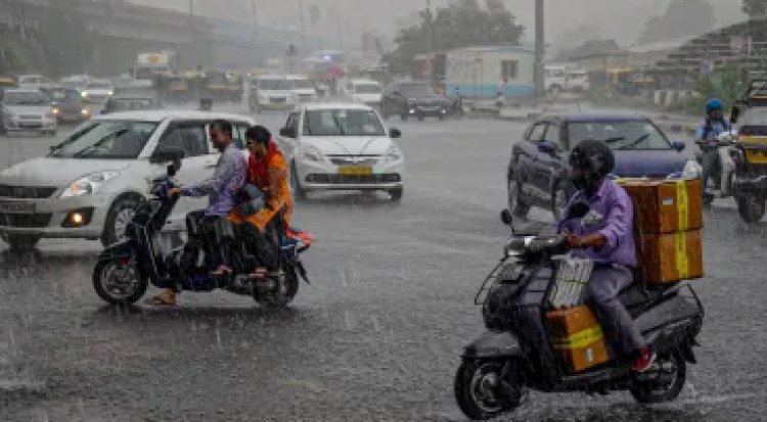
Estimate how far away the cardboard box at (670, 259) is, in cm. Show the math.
Opposite edges: (639, 256), (703, 256)
Real span: about 35.6 cm
Span in the image = 703 - 639 = 64 px
Focal length: about 1260 px
Distance from the camera = focal length * real span / span in the image = 1260 * 35.6 / 64 = 700.9 cm
